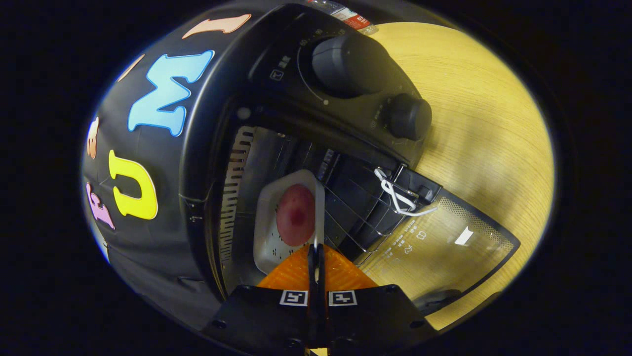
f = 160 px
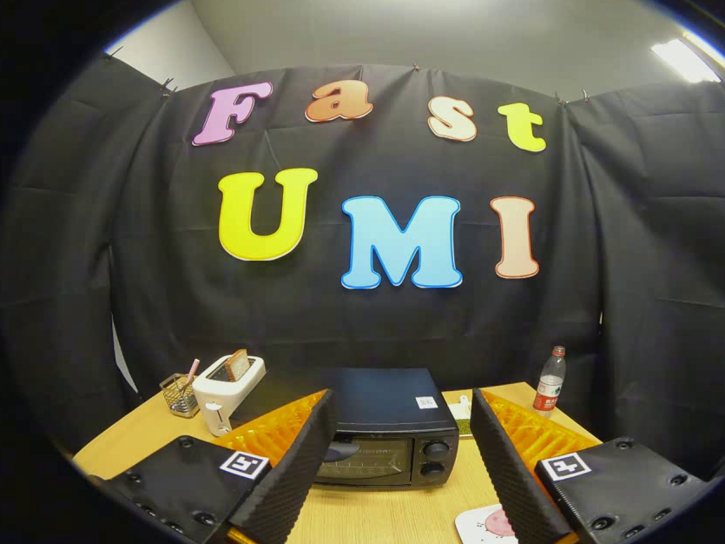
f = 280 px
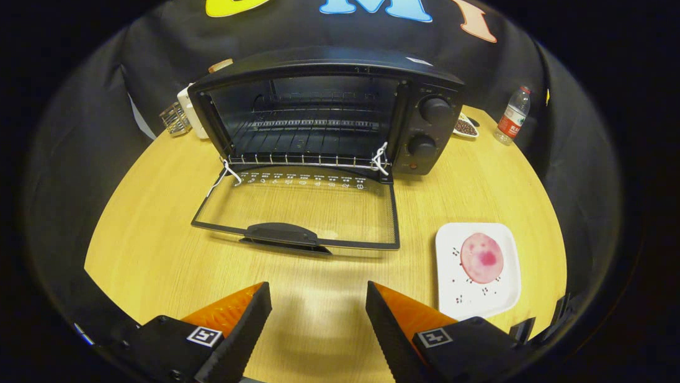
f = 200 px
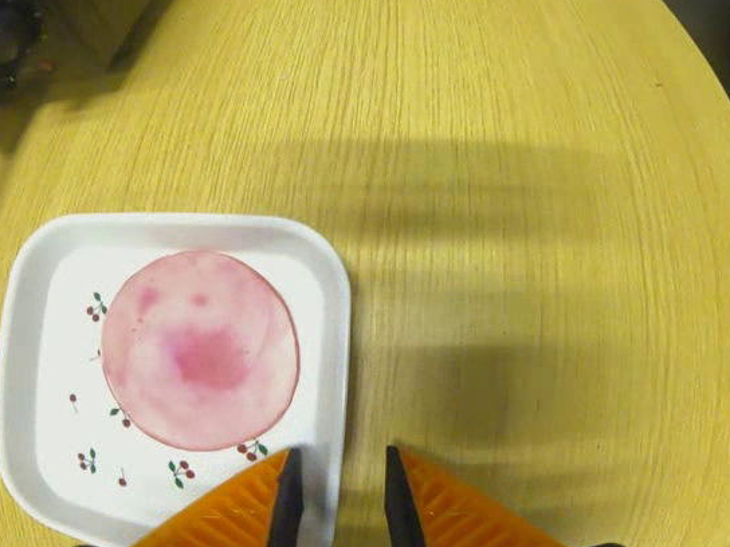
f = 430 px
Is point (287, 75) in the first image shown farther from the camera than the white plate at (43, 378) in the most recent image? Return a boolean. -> false
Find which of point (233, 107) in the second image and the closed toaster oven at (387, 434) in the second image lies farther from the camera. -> point (233, 107) in the second image
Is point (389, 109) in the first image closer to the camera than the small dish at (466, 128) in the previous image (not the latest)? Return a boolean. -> true
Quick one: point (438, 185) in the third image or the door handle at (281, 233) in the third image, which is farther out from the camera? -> point (438, 185) in the third image
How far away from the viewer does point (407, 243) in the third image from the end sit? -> roughly 78.3 centimeters
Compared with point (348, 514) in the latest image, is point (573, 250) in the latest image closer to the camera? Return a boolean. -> false
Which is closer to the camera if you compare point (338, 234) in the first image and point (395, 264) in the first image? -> point (395, 264) in the first image
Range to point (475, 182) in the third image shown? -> roughly 32.0 centimeters
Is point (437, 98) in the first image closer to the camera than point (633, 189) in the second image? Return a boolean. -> true
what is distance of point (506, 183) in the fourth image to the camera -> roughly 17.0 centimeters
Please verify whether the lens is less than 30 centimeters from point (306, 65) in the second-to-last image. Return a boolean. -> true
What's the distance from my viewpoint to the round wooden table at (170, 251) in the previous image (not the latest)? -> roughly 21.1 centimeters
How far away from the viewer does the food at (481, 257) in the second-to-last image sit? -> roughly 21.0 centimeters
